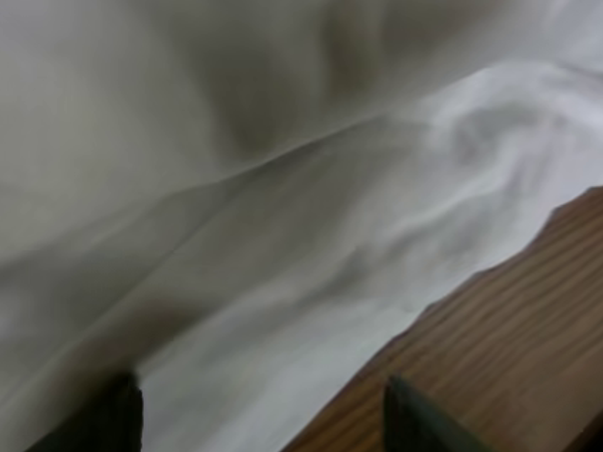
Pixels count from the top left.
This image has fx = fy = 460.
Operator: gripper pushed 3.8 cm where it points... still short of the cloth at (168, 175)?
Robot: No.
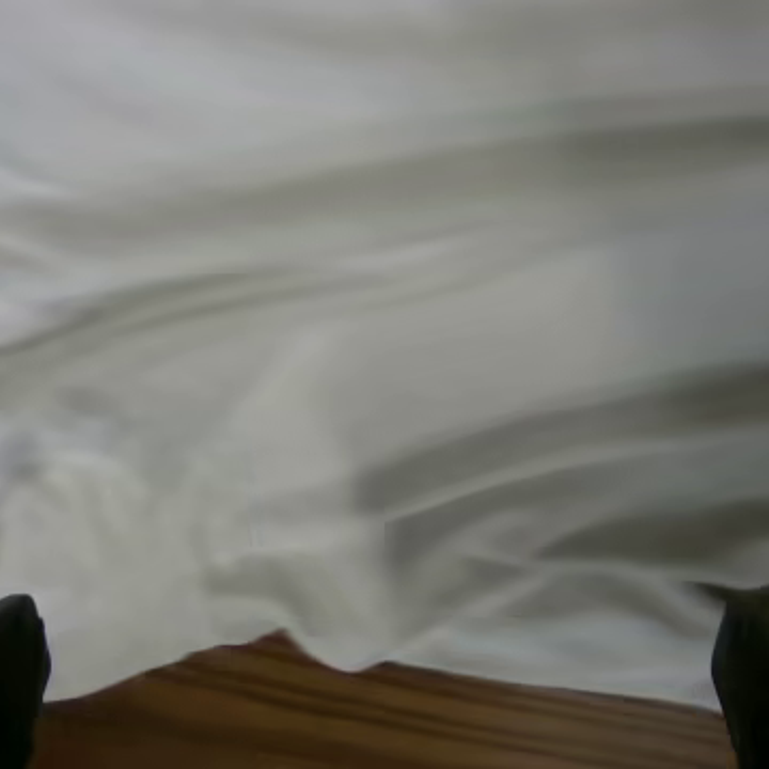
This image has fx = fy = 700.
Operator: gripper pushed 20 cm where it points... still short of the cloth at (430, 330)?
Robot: No.
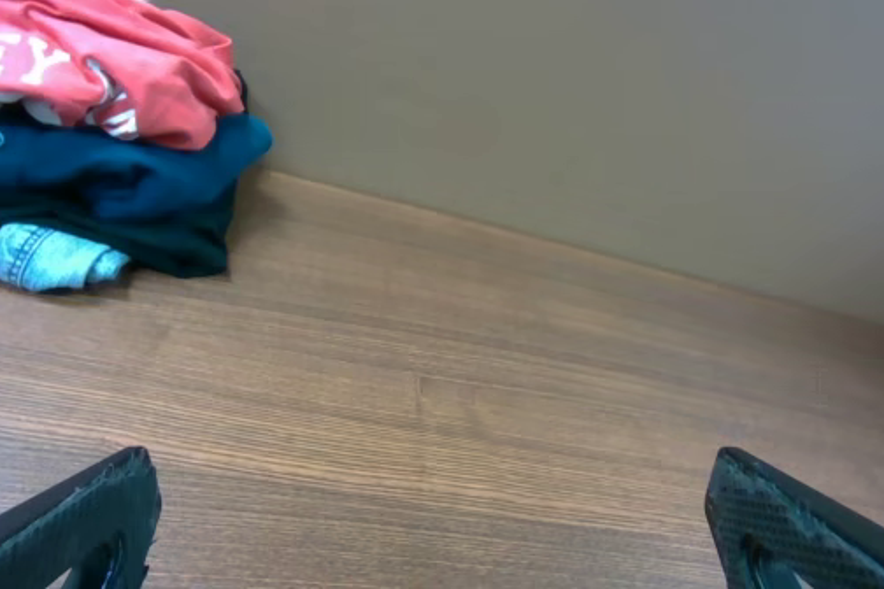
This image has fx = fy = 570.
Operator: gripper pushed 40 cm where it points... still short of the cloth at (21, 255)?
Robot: No.
